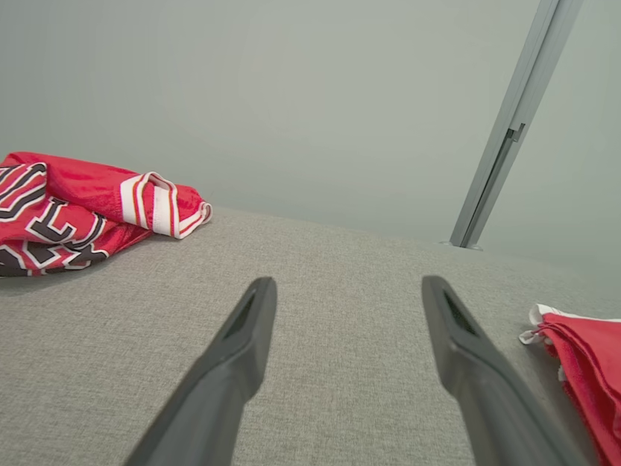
Tell me the distance from the viewpoint to the spot at (224, 276). I need it in centimeters. Roughly is fine. Return JSON.
Answer: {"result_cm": 32}
How far off is the spot at (299, 10) from whoever took this picture? I need it in centimeters. Roughly is fine. Return JSON.
Answer: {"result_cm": 59}
Estimate how far from the lens the spot at (149, 123) is. I need it in centimeters. Roughly is fine. Return JSON.
Answer: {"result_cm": 70}
Looking at this photo, what's the depth of the spot at (615, 374)? I need it in centimeters. Roughly is fine. Return JSON.
Answer: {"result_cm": 21}
